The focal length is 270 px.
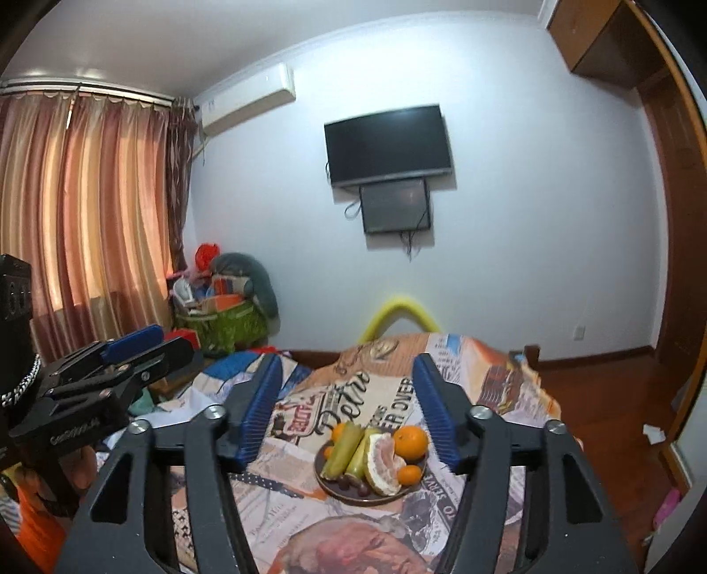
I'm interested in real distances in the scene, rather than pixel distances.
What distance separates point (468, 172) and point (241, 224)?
162.0 cm

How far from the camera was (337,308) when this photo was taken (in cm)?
182.9

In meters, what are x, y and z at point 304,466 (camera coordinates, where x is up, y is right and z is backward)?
(-0.315, -0.074, -0.420)

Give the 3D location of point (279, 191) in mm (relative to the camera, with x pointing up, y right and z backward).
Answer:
(706, -464, -1780)

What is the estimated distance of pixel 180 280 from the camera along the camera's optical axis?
1847 mm

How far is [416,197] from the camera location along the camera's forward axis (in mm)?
1428

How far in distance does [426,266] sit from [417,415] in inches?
45.35

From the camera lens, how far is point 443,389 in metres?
0.094

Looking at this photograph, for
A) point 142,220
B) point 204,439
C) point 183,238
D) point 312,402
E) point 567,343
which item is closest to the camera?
point 204,439

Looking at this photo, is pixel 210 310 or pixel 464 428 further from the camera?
pixel 210 310

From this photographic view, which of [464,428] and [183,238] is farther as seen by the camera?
[183,238]

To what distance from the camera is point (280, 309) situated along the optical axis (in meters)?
1.979

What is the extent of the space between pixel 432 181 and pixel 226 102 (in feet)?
5.450

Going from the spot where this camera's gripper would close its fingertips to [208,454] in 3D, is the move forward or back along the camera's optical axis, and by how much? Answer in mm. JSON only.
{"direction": "back", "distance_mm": 70}

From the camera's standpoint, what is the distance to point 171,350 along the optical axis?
14.0 centimetres

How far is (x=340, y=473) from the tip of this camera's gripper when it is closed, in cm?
35.7

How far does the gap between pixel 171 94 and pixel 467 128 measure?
241.1 centimetres

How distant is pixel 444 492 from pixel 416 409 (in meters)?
0.273

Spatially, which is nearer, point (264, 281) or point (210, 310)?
point (210, 310)

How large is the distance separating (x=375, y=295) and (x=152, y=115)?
236.7 cm

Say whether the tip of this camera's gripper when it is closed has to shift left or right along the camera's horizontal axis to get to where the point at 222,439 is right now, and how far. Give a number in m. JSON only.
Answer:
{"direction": "left", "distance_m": 0.038}

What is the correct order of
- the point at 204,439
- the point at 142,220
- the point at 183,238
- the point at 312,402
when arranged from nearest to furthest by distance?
the point at 204,439
the point at 312,402
the point at 142,220
the point at 183,238

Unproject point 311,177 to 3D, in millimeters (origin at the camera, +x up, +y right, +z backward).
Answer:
(763, -223, -1682)

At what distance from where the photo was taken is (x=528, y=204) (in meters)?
1.280

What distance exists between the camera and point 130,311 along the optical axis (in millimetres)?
1485

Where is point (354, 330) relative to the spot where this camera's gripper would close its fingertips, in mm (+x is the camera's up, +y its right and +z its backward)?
(-218, 56, -1698)

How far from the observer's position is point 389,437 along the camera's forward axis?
16.40 inches
